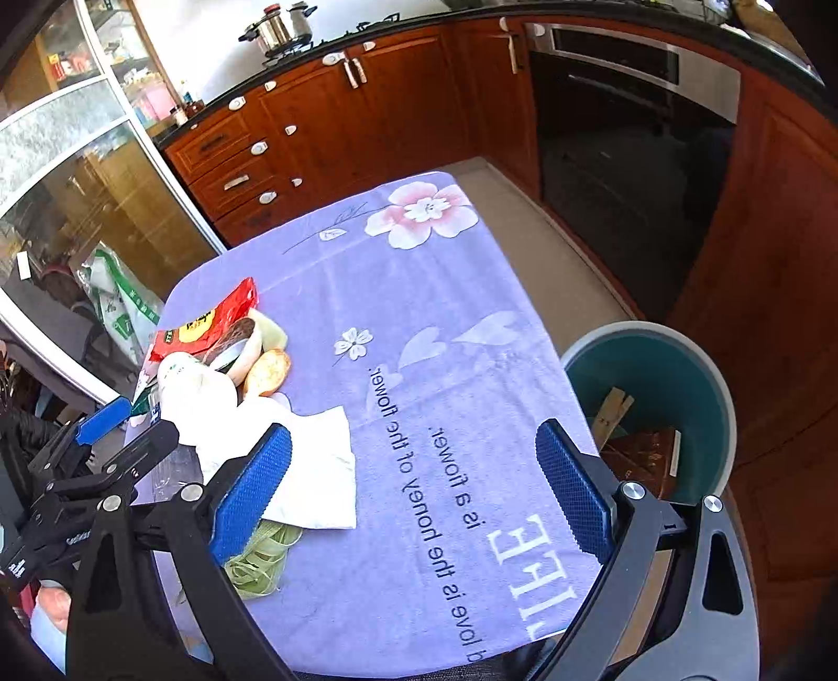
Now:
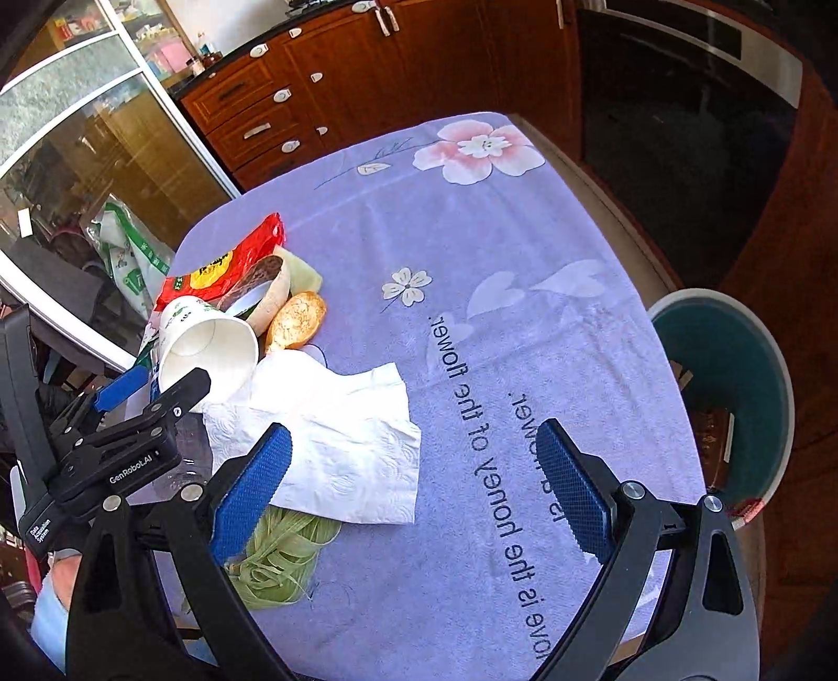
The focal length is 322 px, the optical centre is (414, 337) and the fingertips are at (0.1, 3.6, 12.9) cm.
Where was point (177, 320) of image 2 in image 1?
[173, 373]
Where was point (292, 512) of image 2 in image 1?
[267, 521]
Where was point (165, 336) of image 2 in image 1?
[163, 386]
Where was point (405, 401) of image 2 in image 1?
[348, 435]
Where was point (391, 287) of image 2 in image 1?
[341, 344]
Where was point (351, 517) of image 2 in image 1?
[310, 524]
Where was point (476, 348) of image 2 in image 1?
[404, 392]
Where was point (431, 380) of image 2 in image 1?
[369, 419]
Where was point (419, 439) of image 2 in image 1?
[359, 464]
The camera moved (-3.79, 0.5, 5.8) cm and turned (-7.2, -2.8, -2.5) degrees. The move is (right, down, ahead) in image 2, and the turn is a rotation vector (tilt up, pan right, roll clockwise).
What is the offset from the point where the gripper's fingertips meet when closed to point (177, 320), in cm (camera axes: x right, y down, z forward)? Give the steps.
Match in image 1: (173, 373)
Lens distortion: too large to triangulate
Estimated depth ≈ 17.3 cm
Right of the camera ≈ -15.9 cm
Down from the camera ≈ -1.1 cm
From the fingertips = (right, down, depth) - fingertips = (-15.9, -1.1, 17.3) - (0.1, 3.6, 12.9) = (-16.0, -4.7, 4.4) cm
Between the fingers? no
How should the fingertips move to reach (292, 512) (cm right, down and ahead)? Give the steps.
Match in image 1: (267, 521)
Lens distortion: too large to triangulate
Estimated depth ≈ 16.9 cm
Right of the camera ≈ -7.6 cm
Down from the camera ≈ 10.9 cm
From the fingertips = (right, down, depth) - fingertips = (-7.6, 10.9, 16.9) - (0.1, 3.6, 12.9) = (-7.7, 7.3, 4.0) cm
Between the fingers? no
